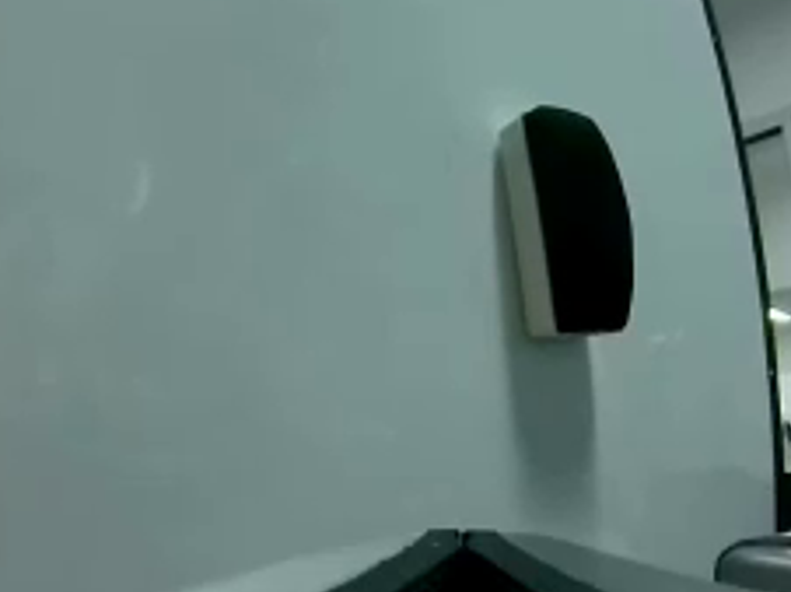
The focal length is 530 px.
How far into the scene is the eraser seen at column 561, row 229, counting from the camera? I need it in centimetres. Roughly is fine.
24
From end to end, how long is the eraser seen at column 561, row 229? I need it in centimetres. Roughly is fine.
11
